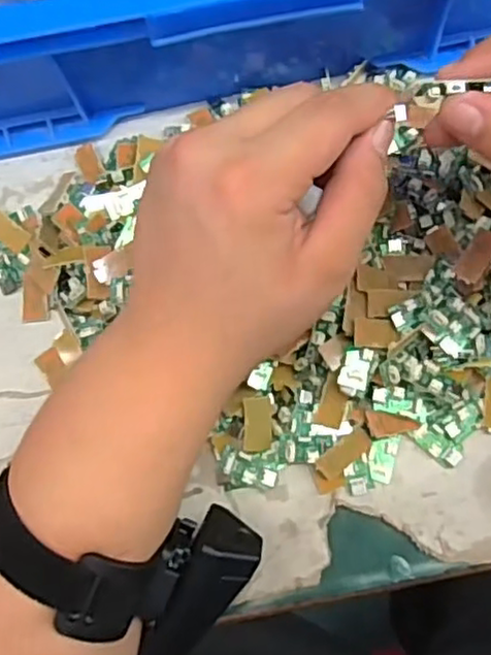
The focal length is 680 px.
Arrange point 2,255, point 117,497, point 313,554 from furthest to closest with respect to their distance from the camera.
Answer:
1. point 2,255
2. point 313,554
3. point 117,497

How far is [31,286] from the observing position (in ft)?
1.33

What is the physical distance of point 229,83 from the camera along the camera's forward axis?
434 millimetres

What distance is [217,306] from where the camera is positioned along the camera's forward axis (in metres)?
0.26

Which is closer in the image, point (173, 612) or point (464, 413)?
point (173, 612)

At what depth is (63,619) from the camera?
0.29 metres

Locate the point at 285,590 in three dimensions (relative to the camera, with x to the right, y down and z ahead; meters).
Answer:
(0.021, 0.133, 0.361)

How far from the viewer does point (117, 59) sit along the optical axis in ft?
1.36

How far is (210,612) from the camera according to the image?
0.33m

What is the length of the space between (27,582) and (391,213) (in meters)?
0.26

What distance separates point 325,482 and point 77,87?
0.905ft

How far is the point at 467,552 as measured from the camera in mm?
359

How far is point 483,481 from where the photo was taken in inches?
14.41

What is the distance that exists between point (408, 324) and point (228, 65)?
0.21 metres

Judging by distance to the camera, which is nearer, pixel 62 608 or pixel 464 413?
pixel 62 608

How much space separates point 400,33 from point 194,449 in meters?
0.31

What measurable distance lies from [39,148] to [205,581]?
27.8 centimetres

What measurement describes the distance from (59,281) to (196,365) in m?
0.16

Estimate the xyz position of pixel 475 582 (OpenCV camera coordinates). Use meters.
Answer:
(0.171, 0.187, 0.518)

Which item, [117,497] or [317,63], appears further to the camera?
[317,63]

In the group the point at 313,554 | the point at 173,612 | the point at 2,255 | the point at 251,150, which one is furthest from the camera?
the point at 2,255

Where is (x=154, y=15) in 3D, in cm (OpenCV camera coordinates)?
(-4.4, -15.0, 31.7)

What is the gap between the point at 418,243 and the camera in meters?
0.39
